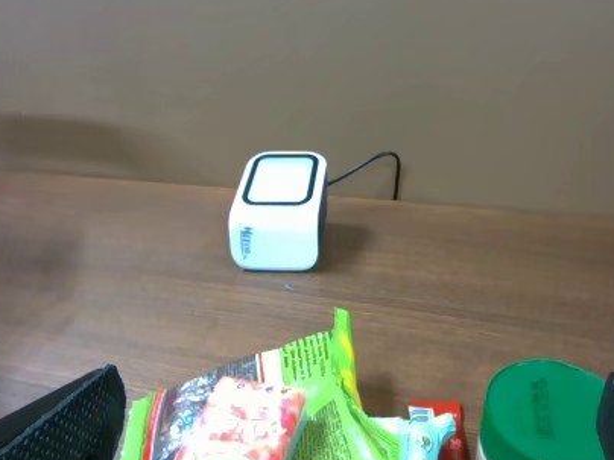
Q1. Compare the green lid near (540, 441) and the red-orange packet near (455, 457): which is nearer the fingertips?
A1. The green lid

Q2. Would moving the gripper 23 centimeters in its pointing direction leave it still before the green packet near (347, 451)? (Y/N)
A2. N

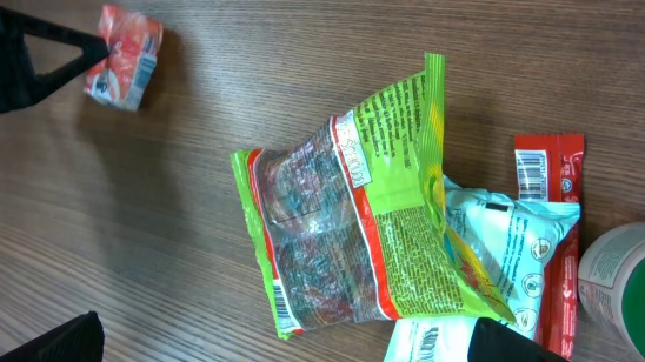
Q3. Compare the red-orange packet near (118, 78) and the green lid near (644, 301): which is nearer the fingertips?
A3. The green lid

Q4. Would moving the gripper 7 centimeters in its pointing direction leave it still before the green packet near (364, 259)? (Y/N)
A4. Y

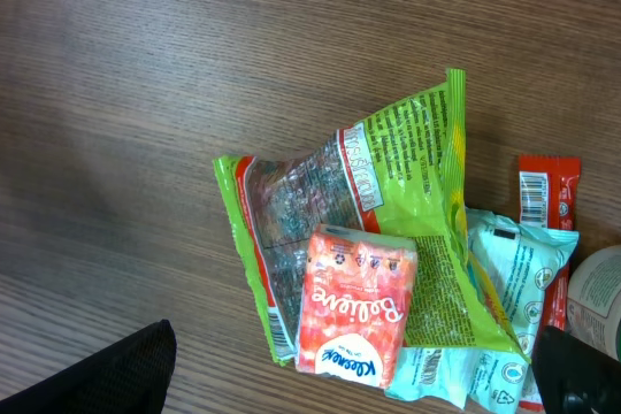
Q5. Compare the green packet near (378, 183) and the red-orange packet near (547, 173): which is nearer the fingertips?
A5. The green packet

